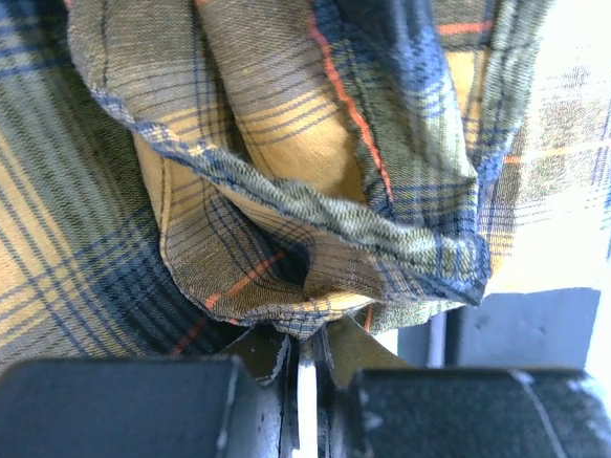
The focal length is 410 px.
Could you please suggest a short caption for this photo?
Gripper pinching plaid fabric

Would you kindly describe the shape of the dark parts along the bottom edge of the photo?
Blocky, with narrow tips

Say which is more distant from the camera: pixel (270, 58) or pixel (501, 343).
pixel (501, 343)

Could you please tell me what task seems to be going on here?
The gripper seems to be grasping and handling a piece of cloth.

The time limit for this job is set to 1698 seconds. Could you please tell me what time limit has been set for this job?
The time limit is set to 1698 seconds.

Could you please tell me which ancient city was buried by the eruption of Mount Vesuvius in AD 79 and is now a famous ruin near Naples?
The city was Pompeii.

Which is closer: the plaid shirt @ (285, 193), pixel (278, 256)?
plaid shirt @ (285, 193)

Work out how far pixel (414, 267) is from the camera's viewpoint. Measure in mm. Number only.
86

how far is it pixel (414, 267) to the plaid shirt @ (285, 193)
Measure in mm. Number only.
31

